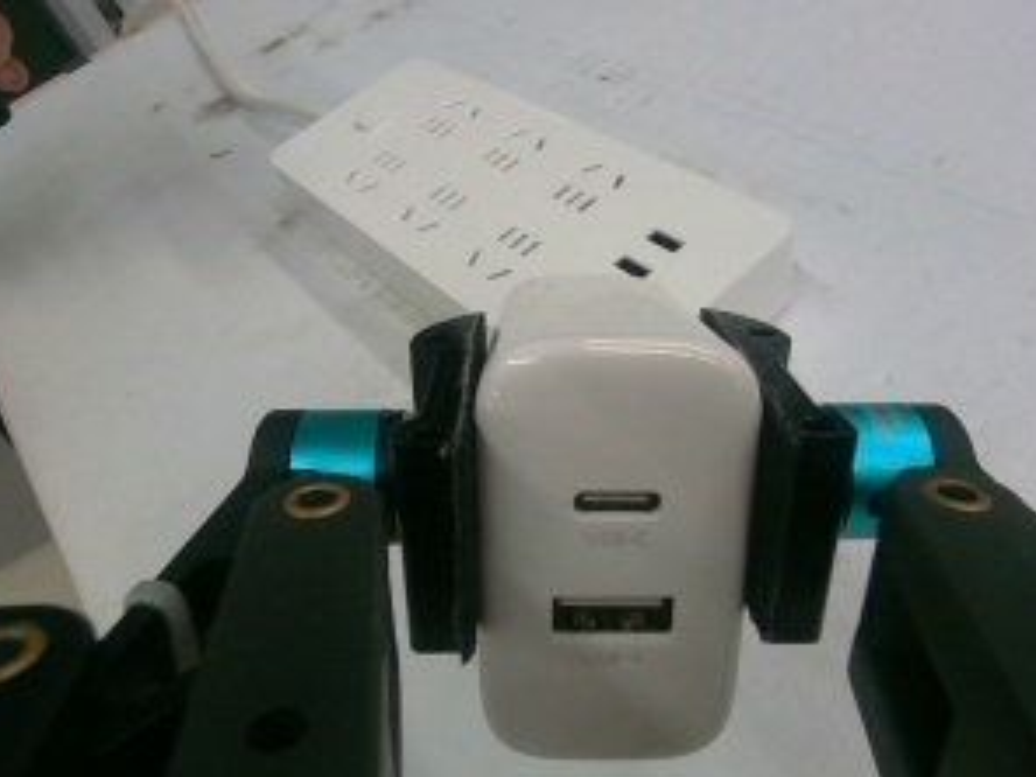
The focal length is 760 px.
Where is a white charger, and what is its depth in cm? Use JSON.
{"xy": [614, 533], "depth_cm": 9.3}
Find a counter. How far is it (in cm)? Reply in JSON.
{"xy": [1013, 211], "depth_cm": 24.4}
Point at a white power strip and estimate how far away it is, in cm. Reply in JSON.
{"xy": [526, 187], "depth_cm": 26.9}
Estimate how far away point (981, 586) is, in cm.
6.4
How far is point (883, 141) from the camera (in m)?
0.28
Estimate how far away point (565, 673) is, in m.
0.10
